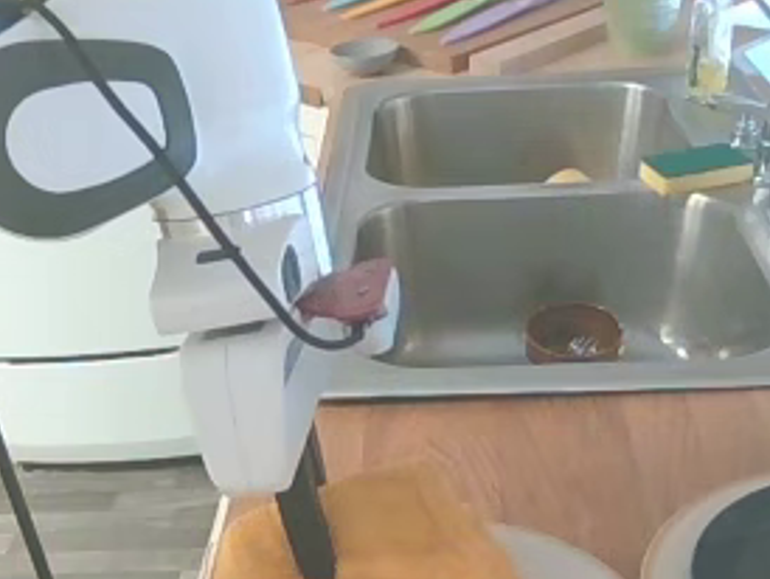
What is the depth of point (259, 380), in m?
0.497
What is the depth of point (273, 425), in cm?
50.1
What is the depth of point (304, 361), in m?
0.591
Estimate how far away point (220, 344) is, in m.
0.504
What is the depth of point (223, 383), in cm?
50.0
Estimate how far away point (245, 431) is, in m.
0.503
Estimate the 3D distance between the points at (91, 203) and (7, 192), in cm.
3.6
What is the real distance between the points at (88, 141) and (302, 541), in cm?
25.6
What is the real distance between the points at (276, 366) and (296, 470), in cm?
11.0
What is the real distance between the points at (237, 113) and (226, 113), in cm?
0.5
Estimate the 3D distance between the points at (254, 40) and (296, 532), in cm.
26.5
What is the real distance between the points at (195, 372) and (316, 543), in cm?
16.0
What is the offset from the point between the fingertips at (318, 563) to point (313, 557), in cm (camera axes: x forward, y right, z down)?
-1.1, -0.3, -0.5
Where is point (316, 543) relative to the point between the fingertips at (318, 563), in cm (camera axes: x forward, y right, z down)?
-1.7, -0.1, -1.4
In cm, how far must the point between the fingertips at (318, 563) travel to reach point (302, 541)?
2.5
